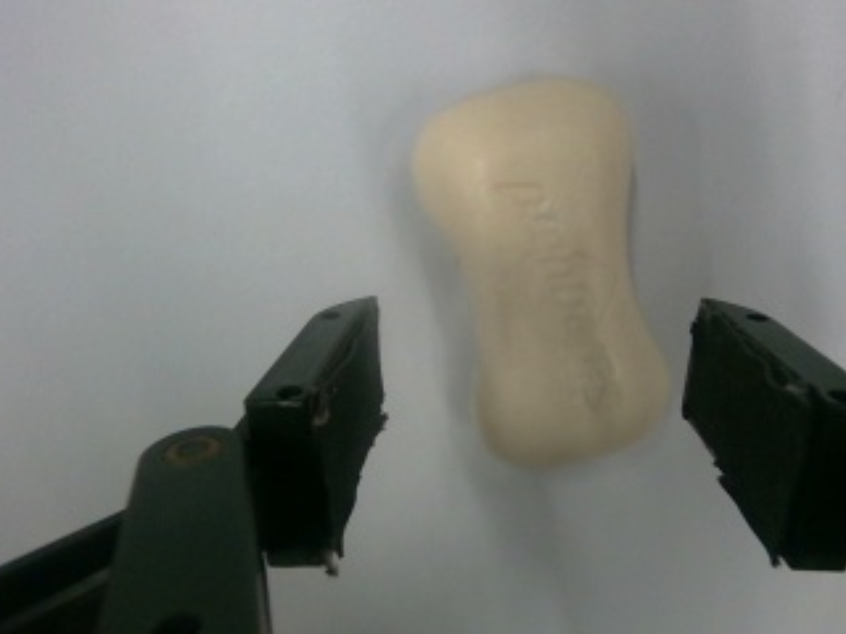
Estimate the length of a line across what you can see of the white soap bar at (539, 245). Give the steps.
Physical size ≈ 8.8 cm
Opposite edges: (508, 89), (582, 459)
Size in pixels = sqrt((582 - 508)^2 + (459 - 89)^2) = 377 px
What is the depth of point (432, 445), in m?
0.169
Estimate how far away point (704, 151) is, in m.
0.156
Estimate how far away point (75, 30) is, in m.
0.133
